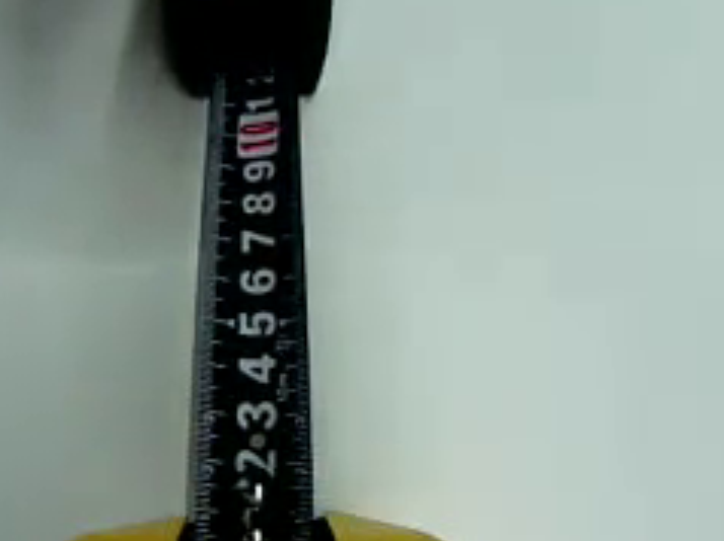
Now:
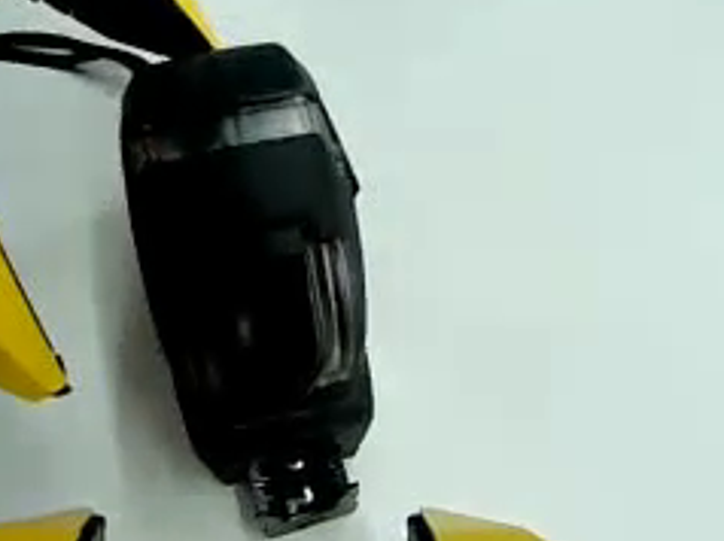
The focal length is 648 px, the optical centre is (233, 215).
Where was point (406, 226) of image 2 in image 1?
out of view
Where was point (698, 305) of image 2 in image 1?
[710, 93]
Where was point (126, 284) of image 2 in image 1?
out of view
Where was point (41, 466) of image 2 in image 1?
[54, 76]
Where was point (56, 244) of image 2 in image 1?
out of view
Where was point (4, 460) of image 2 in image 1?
[26, 70]
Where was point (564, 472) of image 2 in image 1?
[528, 175]
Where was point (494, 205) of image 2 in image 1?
out of view
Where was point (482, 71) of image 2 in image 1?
out of view
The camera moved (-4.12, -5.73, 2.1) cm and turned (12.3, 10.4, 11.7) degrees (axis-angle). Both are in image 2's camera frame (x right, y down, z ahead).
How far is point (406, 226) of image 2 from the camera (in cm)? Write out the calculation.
Match in image 1: out of view, so can't triangulate
Estimated depth ≈ 20.6 cm
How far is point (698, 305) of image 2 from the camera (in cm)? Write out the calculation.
Match in image 1: (710, 93)
Lens distortion: too large to triangulate
Estimated depth ≈ 17.3 cm
